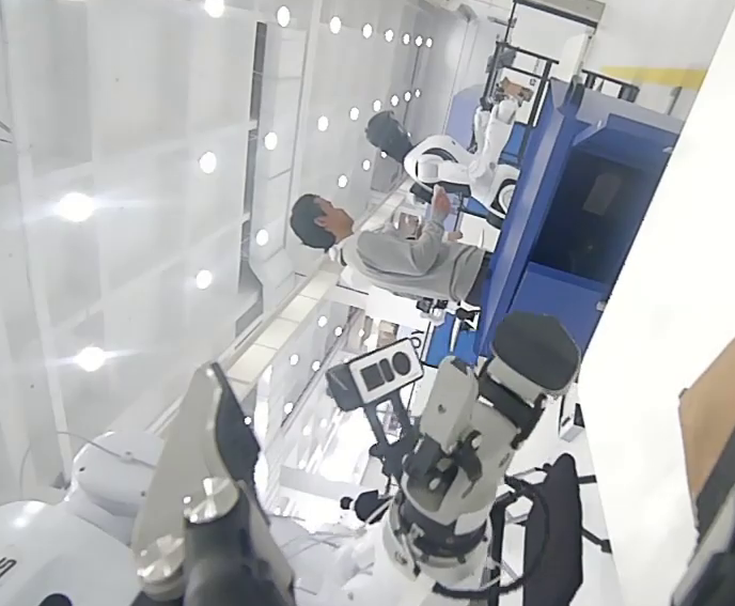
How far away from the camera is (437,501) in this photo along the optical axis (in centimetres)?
29.2

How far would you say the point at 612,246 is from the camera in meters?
1.169

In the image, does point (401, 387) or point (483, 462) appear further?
point (401, 387)

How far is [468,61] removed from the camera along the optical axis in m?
6.147

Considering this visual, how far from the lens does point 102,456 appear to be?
2.080ft

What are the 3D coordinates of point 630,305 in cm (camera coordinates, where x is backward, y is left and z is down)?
(-61.1, -34.6, -0.1)

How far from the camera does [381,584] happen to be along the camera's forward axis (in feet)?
1.159

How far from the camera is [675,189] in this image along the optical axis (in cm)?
57.1

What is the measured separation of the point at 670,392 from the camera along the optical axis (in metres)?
0.444

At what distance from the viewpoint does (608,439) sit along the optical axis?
1.851 feet

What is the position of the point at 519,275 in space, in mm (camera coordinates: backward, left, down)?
(-1150, -368, -71)

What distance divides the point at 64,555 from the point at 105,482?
13.8 cm

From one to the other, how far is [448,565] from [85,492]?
0.457 m

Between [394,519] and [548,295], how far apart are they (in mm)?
881

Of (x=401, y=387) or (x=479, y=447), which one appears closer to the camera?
(x=479, y=447)

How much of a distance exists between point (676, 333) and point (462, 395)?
0.320 meters

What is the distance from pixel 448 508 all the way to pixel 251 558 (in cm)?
24.1

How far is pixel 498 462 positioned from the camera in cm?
30.9

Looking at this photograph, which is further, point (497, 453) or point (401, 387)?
point (401, 387)

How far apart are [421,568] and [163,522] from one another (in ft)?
0.926

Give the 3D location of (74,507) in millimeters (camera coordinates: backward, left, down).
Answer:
(-588, 310, 217)
